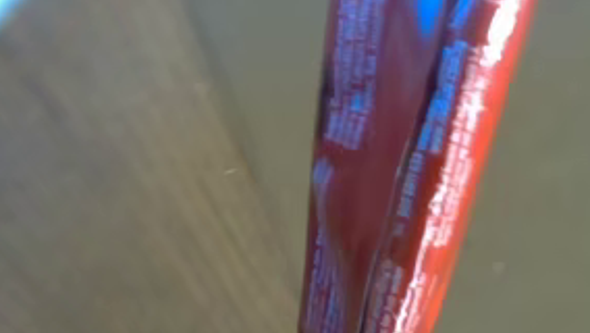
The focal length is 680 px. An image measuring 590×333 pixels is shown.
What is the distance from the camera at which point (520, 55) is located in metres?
0.227

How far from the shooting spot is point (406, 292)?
0.282 feet

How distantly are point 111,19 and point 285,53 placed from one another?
81mm

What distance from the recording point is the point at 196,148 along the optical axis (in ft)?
0.837

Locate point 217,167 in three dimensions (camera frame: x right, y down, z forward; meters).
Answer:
(-0.029, 0.001, 0.269)

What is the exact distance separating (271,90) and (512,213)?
0.386 feet

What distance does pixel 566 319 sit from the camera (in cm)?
33.3

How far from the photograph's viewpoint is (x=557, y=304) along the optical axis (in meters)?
0.326

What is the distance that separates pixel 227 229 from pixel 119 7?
106 mm

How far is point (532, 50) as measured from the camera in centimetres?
22.4

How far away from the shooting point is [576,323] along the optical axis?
13.07 inches

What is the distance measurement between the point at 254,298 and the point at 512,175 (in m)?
0.129

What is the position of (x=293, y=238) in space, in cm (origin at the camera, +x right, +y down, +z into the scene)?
(0.1, 3.7, 34.6)

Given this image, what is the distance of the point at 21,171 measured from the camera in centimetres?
18.0

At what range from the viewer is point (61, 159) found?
0.193 meters

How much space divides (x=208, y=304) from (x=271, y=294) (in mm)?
59

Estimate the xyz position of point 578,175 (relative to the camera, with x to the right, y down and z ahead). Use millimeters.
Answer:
(113, 4, 257)
